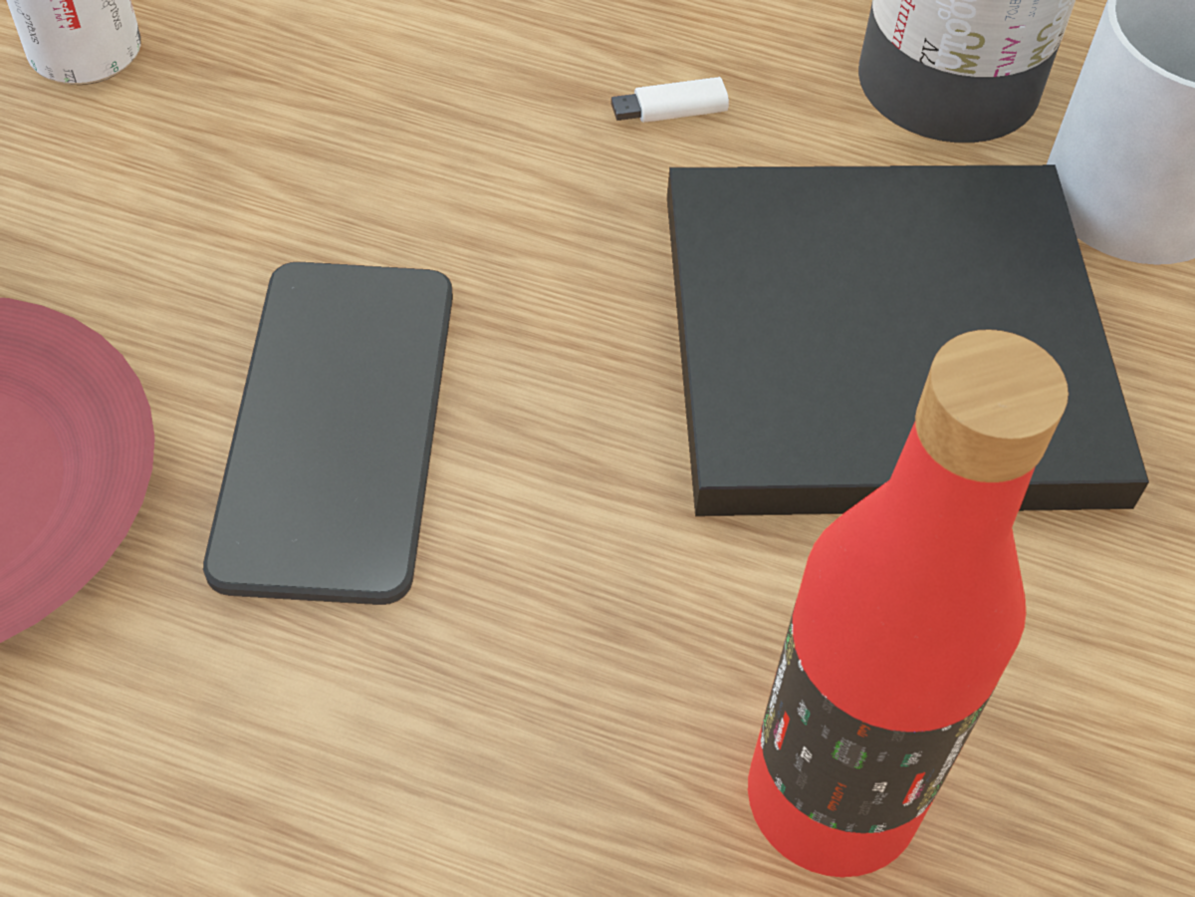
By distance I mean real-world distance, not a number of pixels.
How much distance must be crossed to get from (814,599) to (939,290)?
0.861 feet

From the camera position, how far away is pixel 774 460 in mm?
578

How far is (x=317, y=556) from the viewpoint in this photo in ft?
1.844

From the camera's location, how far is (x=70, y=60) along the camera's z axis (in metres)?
0.697

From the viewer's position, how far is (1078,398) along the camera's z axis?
59.9 centimetres

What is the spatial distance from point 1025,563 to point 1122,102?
0.194 meters

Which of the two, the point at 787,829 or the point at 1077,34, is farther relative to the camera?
the point at 1077,34

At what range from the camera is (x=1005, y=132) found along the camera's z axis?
0.710 meters

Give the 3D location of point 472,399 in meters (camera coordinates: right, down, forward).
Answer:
(-0.051, -0.020, 0.616)

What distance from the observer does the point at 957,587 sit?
14.68 inches

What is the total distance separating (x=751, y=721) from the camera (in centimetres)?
53.8

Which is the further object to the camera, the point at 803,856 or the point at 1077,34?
the point at 1077,34

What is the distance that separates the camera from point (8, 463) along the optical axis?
0.586 meters

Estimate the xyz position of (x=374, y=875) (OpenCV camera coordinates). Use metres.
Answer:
(-0.073, 0.141, 0.502)

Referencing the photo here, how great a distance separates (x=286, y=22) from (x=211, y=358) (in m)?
0.209

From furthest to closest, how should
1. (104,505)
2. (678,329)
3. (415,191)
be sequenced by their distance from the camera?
1. (415,191)
2. (678,329)
3. (104,505)

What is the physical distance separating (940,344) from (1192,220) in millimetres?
132
